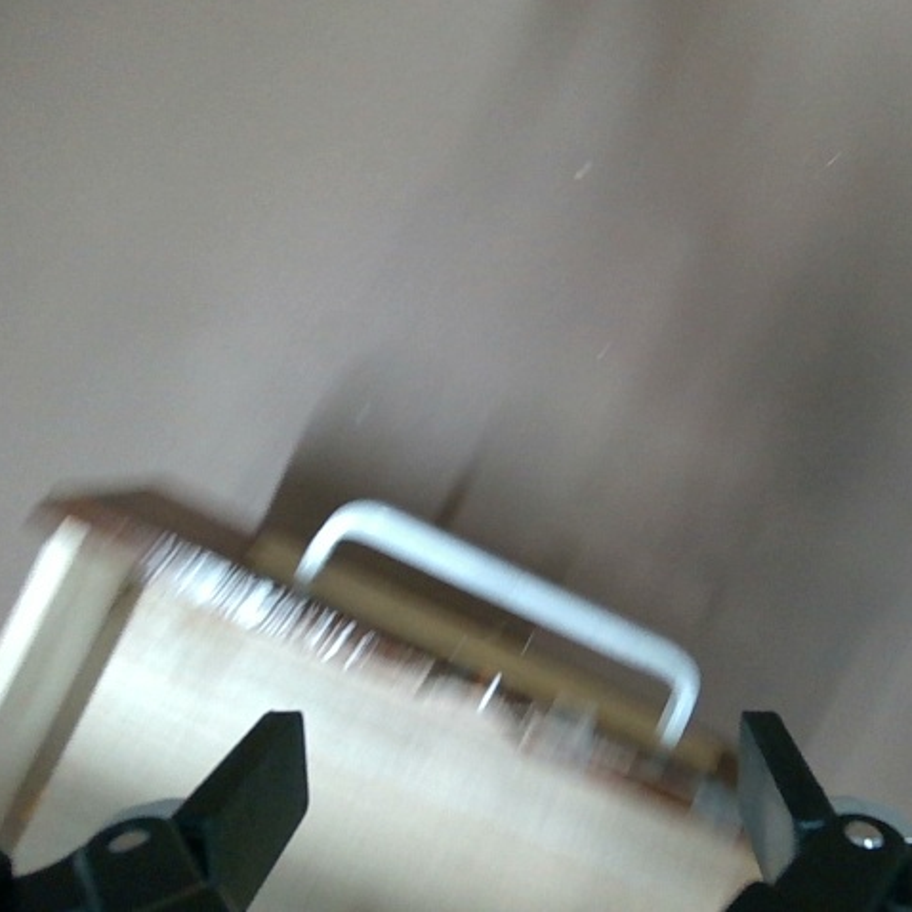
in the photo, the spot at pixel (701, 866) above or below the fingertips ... below
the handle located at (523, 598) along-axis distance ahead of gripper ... 15cm
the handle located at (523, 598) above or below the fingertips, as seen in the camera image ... above
